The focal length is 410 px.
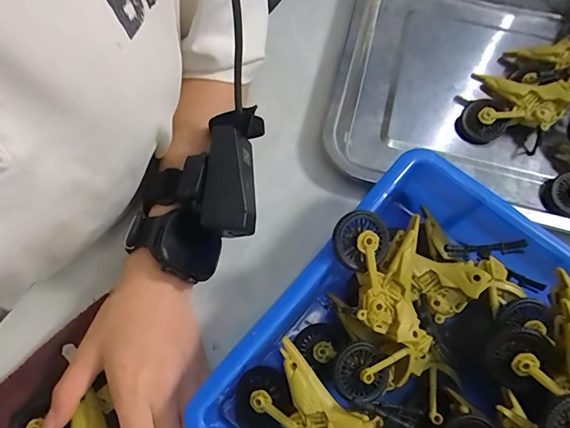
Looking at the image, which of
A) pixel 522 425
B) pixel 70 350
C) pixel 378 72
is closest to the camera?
pixel 522 425

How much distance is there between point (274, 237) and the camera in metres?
0.336

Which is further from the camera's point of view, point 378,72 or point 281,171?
point 378,72

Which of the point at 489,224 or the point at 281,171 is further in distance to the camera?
the point at 281,171

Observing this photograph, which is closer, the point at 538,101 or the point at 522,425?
the point at 522,425

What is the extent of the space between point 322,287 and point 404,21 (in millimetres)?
285

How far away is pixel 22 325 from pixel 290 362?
0.209 meters

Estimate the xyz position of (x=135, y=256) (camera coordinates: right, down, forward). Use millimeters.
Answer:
(-103, 29, 273)

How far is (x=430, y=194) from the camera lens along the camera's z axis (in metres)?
0.319

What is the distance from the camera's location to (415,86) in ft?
1.332

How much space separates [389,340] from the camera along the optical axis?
0.895 ft

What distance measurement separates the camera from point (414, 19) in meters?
0.427

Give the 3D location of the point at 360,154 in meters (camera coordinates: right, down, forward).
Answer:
(0.065, -0.050, 0.362)

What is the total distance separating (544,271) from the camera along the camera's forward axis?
296mm

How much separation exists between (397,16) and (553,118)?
176 mm

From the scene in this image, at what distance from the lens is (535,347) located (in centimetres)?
24.3

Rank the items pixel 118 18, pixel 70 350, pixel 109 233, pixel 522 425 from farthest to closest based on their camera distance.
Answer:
1. pixel 109 233
2. pixel 70 350
3. pixel 522 425
4. pixel 118 18

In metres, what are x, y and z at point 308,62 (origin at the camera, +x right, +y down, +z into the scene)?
(0.022, -0.143, 0.400)

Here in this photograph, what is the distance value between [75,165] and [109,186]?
0.037 metres

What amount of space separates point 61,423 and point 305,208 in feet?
0.764

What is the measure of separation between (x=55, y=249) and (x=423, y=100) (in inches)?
13.37

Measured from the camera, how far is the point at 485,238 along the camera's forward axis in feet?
1.009

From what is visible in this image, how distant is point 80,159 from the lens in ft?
0.718
